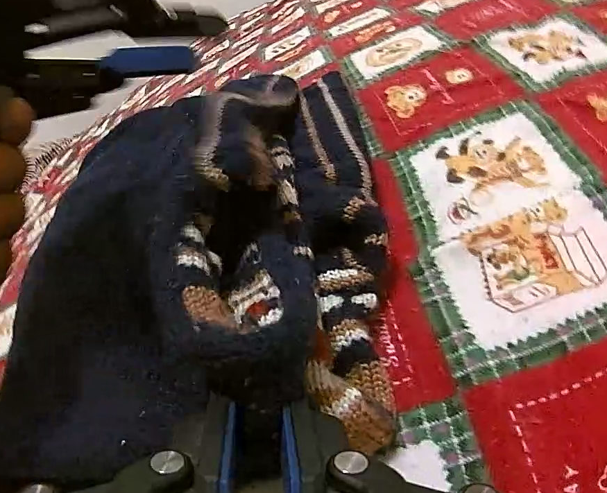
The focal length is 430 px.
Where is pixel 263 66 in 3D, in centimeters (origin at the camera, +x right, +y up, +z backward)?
(-4.9, 24.0, -52.9)

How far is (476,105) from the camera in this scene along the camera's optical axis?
225mm

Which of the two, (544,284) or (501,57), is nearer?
(544,284)

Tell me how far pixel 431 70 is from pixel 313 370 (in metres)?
0.24

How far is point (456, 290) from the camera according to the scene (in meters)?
0.15

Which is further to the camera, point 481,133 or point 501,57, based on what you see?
point 501,57

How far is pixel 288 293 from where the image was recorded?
11.9cm

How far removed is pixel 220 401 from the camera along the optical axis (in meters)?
0.10

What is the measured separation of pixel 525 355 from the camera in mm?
118

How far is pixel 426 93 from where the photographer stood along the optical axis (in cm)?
25.6

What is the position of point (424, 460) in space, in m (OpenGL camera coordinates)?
(0.037, -0.062, -0.111)

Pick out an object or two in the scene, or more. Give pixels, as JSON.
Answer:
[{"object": "small navy knit sweater", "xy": [125, 263]}]

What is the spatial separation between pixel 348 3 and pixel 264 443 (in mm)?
622

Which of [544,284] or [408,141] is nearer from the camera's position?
[544,284]

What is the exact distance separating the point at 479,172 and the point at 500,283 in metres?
0.07

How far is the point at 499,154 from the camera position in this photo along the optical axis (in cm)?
19.1

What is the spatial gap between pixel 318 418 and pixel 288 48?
55.5 cm

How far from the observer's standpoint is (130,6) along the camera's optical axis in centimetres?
14.2
